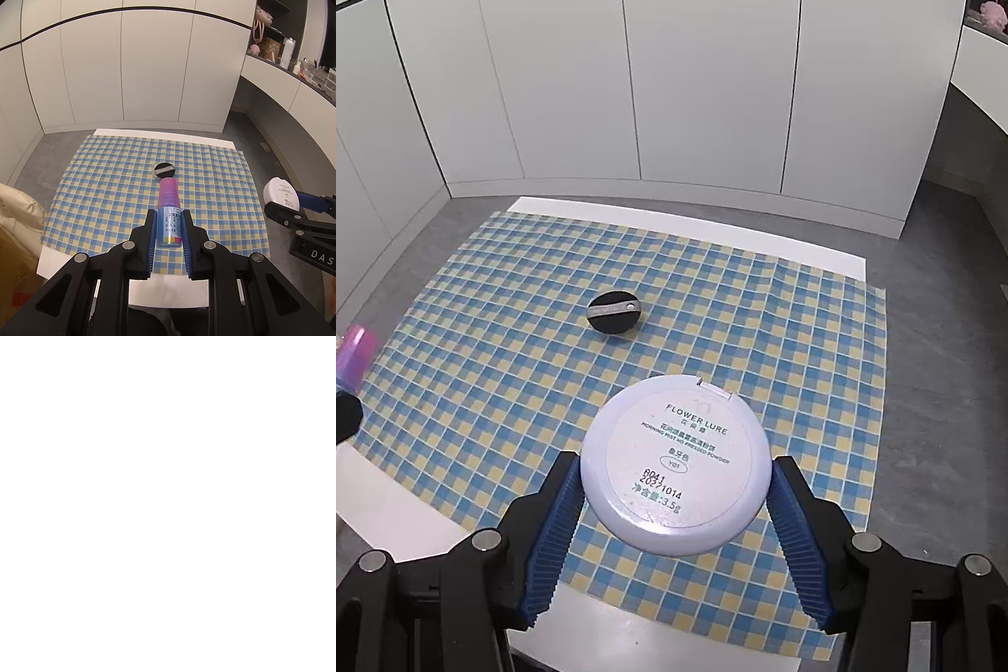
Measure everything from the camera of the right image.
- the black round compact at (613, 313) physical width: 0.056 m.
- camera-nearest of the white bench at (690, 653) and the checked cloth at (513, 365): The white bench.
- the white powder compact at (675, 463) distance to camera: 0.110 m.
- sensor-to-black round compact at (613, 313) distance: 0.402 m.
